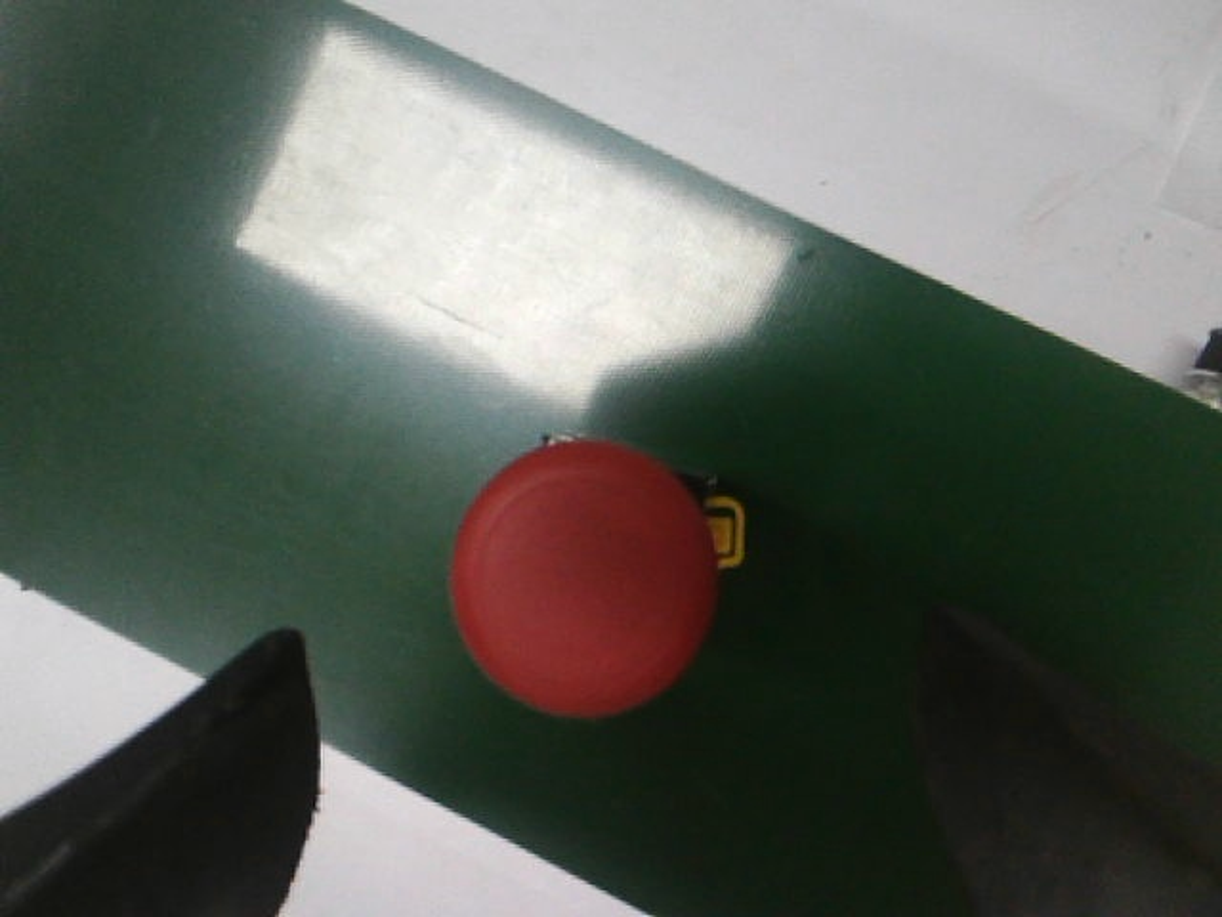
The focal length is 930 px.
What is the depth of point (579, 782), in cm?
20.8
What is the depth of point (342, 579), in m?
0.21
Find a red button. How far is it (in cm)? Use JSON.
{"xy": [583, 577], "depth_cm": 12.5}
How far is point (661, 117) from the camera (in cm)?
26.7
